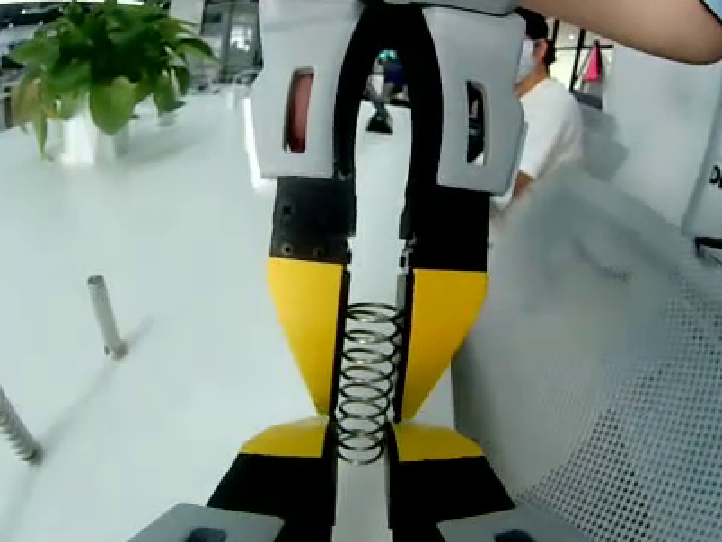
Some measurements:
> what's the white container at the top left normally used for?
it's normally used for holding a growing plant.
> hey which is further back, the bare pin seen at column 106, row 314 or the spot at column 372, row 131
That would be the spot at column 372, row 131.
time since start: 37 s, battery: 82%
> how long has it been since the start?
it's been 37 seconds since the start.
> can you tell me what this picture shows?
yellow-tipped gripper fingers are holding a metal coil spring over a white surface, with a couple of thin metal posts standing on the left and a person in the background.
